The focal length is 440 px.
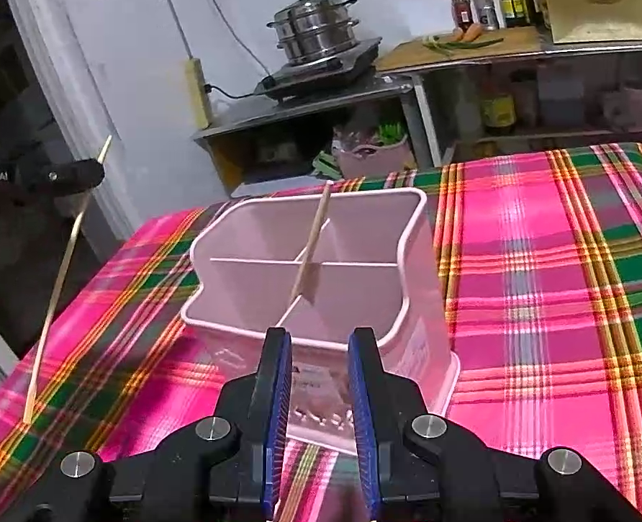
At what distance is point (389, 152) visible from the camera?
3.963 ft

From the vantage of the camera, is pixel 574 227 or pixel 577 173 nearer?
pixel 574 227

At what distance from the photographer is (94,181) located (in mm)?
253

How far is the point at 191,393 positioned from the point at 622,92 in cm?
142.1

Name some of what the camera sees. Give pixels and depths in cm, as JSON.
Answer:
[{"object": "table", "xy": [607, 324], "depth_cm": 27.8}, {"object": "holder", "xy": [419, 324], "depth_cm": 23.3}, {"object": "chopstick", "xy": [314, 230], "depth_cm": 25.1}]

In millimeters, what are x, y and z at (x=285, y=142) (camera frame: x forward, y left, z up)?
(1454, 120, 399)

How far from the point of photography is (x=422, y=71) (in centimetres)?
100.2

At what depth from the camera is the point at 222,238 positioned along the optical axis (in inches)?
12.01

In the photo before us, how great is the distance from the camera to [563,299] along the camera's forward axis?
317mm

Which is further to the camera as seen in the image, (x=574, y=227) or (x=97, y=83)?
(x=97, y=83)

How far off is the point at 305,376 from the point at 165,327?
27.9 cm

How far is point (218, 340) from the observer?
26.2 centimetres

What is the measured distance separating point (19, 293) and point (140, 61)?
6.844 ft

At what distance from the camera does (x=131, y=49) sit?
3.729 feet

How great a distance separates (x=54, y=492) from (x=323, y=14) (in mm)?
1362

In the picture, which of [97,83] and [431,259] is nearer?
[431,259]

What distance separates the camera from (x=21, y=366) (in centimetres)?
49.5

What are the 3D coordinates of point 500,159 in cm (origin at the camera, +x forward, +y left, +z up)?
(54.1, -23.8, 13.1)
